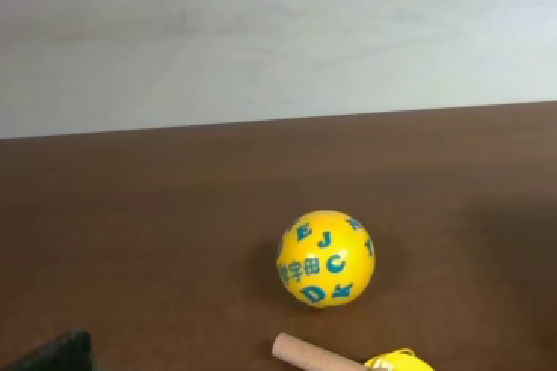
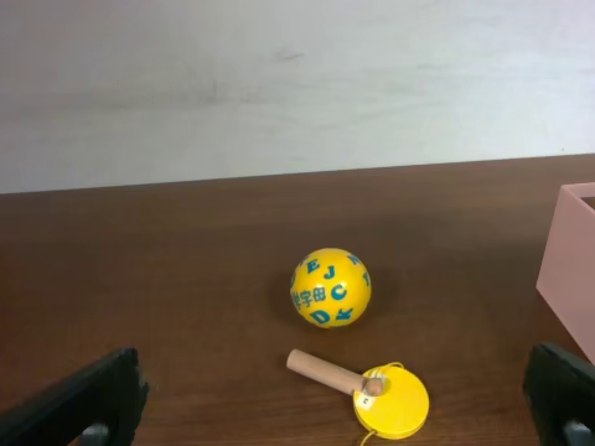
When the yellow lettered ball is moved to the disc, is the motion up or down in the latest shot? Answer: Down
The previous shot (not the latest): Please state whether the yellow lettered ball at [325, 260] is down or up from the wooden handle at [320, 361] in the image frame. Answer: Up
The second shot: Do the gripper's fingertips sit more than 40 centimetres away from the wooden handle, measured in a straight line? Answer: No
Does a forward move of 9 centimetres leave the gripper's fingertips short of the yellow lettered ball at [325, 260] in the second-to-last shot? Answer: Yes
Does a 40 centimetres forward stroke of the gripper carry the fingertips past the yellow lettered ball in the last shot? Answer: Yes
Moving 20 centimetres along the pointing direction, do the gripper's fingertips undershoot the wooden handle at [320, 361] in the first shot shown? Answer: No
